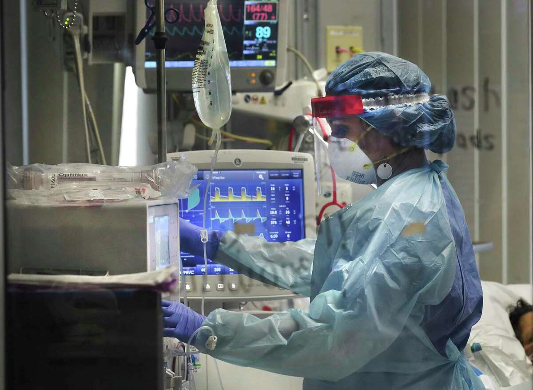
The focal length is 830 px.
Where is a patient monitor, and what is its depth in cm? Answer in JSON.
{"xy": [248, 211], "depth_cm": 190.7}
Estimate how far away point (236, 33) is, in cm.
208.3
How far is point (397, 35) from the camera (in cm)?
238.7
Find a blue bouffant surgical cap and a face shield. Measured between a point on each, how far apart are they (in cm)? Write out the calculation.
Blue bouffant surgical cap: at (397, 93), depth ≈ 156.3 cm
Face shield: at (351, 135), depth ≈ 161.3 cm
Difference across the image ≈ 11.2 cm
Depth difference = 161.3 − 156.3 = 5.0 cm
Total distance = √(difference across the image² + depth difference²) = √(11.2² + 5.0²) = 12.3 cm
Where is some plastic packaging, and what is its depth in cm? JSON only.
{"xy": [98, 183], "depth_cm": 146.5}
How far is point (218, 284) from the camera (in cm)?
185.4
